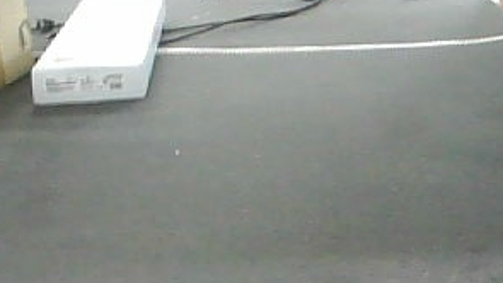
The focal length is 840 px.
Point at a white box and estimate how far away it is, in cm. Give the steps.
Position in the image: (98, 60)
Endpoints: (48, 47), (156, 47)
Size in pixels = 156 − 48 = 108 px
Actual size ≈ 14.9 cm
Depth = focal length × actual size ÷ size in pixels = 840 × 14.9 ÷ 108 = 115.9 cm
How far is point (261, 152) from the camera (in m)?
0.876
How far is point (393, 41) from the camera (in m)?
1.317
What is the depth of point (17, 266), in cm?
65.1
